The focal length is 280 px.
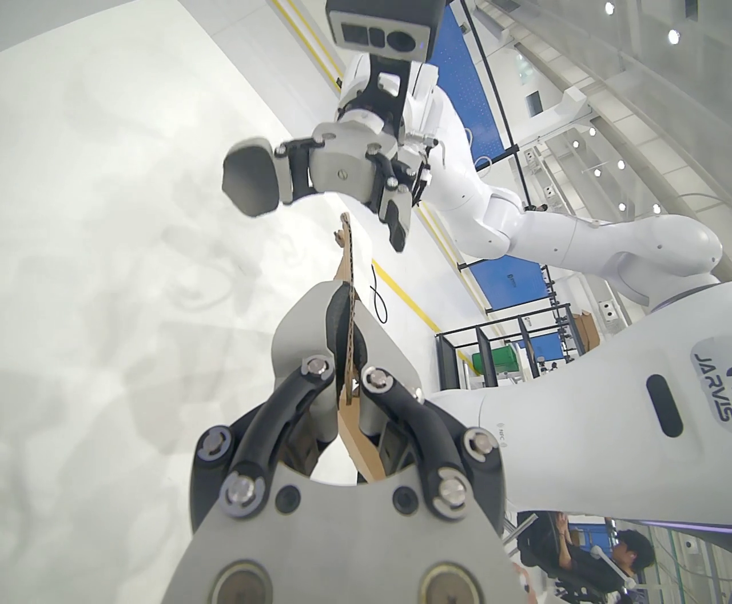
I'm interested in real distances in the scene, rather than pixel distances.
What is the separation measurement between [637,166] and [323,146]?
230.54 inches

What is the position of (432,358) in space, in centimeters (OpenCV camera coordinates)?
(71.3, 44.8, 236.4)

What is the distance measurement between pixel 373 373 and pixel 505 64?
22.552 feet

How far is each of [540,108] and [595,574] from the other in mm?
6397

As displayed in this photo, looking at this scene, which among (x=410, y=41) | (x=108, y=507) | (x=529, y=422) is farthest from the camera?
(x=529, y=422)

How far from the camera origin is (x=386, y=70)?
0.212 metres

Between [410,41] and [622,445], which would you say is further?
[622,445]

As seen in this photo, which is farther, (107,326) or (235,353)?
(235,353)

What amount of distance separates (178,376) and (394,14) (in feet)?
1.054

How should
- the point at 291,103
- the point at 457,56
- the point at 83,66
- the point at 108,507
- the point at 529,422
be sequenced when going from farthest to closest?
the point at 457,56
the point at 291,103
the point at 529,422
the point at 83,66
the point at 108,507

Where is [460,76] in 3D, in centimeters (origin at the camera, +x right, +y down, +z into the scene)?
(95.4, -197.7, 225.3)

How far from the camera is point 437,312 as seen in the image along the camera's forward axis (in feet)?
9.142

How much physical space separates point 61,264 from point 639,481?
61.3 cm

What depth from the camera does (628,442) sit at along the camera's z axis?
0.975ft

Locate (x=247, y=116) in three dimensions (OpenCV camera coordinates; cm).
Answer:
(-17.2, -31.7, 44.6)

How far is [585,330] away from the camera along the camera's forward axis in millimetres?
1914

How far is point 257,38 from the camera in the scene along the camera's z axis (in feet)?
5.719

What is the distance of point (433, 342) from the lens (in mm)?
2484

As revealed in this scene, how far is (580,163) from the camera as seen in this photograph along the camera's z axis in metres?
4.470

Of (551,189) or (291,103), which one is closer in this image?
(291,103)

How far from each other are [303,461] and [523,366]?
3.084m

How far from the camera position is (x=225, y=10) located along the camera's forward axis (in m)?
1.558

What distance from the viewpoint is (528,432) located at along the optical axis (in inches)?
16.46
